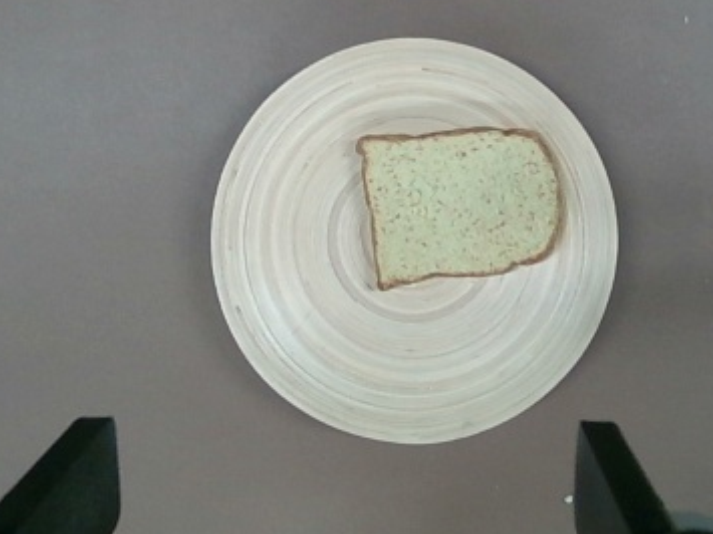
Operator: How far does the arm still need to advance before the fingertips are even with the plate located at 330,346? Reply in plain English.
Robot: Along where the gripper points, the separation between its tips and the plate located at 330,346 is 42.8 centimeters.
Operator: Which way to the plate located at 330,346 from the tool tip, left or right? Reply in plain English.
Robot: Relative to the gripper, the plate located at 330,346 is on the left.
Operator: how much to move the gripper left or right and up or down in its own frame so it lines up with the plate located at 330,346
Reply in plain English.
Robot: The alignment correction needed for the plate located at 330,346 in gripper coordinates is 4.1 centimeters left and 10.9 centimeters down.
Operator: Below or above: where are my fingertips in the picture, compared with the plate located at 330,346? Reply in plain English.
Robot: In the picture, the fingertips are below the plate located at 330,346.
